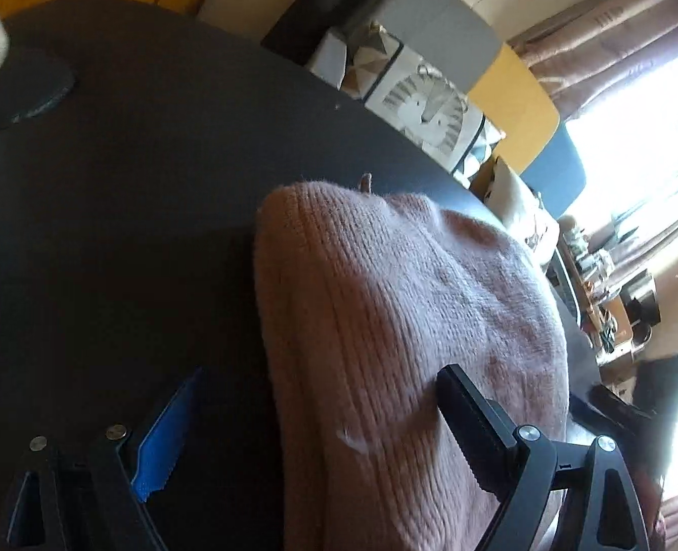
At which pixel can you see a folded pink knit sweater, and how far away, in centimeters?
(400, 324), 11.2 centimeters

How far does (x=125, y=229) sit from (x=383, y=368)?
0.388 feet

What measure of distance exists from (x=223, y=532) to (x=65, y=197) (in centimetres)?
15.2

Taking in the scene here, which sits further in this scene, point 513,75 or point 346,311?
point 513,75

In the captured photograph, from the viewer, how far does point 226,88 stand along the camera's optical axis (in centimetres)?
21.0

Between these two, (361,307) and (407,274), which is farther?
(407,274)

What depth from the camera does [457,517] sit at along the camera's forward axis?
3.36 inches

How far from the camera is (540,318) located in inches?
7.51

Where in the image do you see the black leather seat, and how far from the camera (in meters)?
(96, 248), 0.098 meters

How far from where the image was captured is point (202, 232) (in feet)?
0.442

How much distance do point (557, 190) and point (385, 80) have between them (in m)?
0.920

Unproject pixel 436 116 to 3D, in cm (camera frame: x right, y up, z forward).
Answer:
(27.3, 43.7, 75.4)

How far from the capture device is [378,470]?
0.084 meters

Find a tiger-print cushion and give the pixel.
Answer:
(425, 106)

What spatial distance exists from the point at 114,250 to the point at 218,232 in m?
0.051

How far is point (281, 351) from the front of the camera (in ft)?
0.370

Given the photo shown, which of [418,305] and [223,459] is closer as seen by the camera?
[223,459]

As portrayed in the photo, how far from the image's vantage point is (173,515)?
70 millimetres

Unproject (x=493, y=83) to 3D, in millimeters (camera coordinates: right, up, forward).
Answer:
(509, 620, 783)

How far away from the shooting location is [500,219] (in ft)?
3.065
